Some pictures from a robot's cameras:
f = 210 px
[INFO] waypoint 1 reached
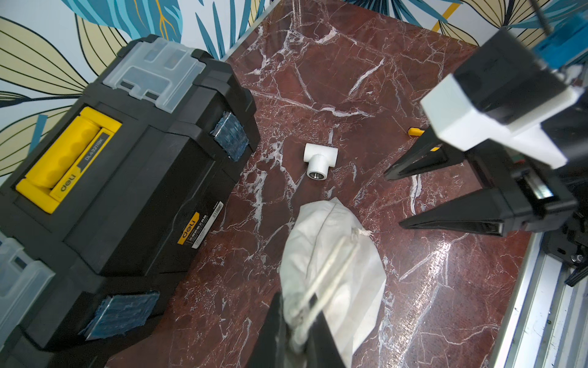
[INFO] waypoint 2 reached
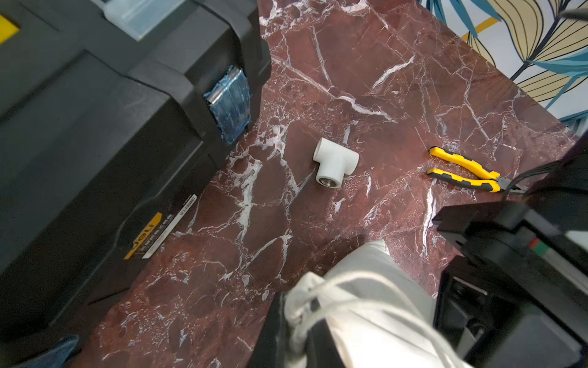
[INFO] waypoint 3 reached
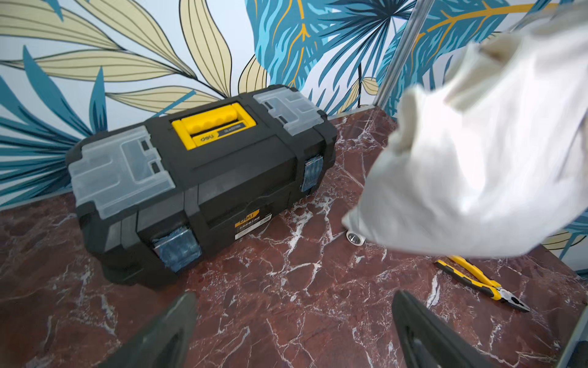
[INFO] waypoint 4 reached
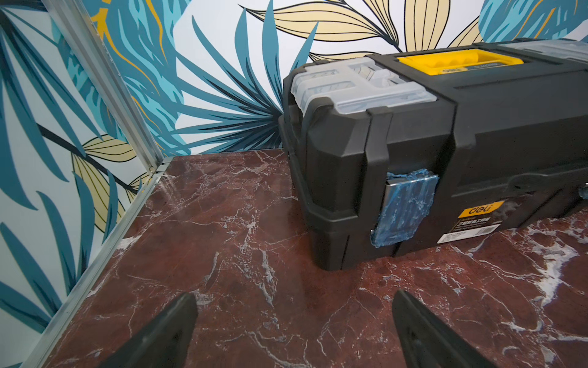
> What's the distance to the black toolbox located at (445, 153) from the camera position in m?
0.160 metres
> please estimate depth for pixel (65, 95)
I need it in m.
0.314 metres
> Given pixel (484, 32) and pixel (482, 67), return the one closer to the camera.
Pixel (482, 67)
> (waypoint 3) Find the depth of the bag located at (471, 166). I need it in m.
0.118 metres
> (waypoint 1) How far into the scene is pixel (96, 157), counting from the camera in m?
0.246 metres
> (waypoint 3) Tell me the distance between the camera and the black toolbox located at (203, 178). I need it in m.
0.280 metres
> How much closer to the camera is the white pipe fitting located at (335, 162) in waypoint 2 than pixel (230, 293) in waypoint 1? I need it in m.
0.055 metres
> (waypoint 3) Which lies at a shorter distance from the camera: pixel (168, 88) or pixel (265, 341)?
Pixel (265, 341)
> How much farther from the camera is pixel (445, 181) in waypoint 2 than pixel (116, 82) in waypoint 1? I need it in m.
0.070 metres
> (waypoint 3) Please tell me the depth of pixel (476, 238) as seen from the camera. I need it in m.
0.141 metres
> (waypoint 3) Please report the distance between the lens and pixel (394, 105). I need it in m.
0.818 metres
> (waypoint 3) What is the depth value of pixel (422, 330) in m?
0.072 metres
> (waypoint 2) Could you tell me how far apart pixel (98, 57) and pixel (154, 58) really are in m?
0.030 metres
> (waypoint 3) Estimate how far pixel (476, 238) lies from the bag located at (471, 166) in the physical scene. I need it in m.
0.056 metres
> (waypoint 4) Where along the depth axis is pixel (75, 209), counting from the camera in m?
0.316 metres
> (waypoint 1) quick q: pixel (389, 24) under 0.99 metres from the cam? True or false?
True
